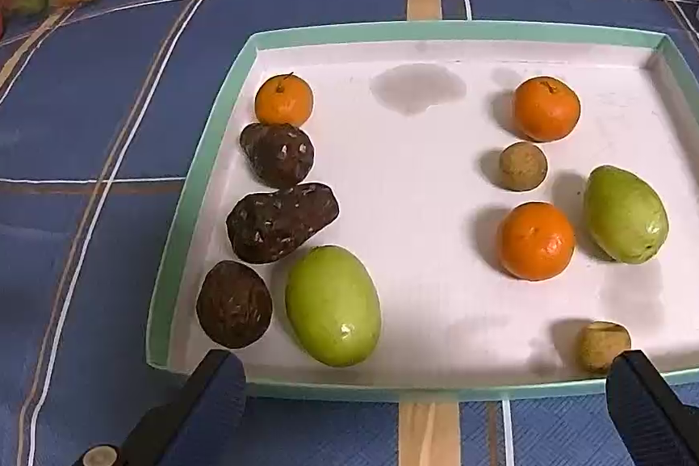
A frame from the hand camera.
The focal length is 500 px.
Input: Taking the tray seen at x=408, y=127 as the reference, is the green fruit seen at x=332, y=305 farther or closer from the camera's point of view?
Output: Closer
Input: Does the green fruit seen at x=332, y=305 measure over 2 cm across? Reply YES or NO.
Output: YES
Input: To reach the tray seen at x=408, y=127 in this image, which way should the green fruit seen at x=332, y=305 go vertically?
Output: Up
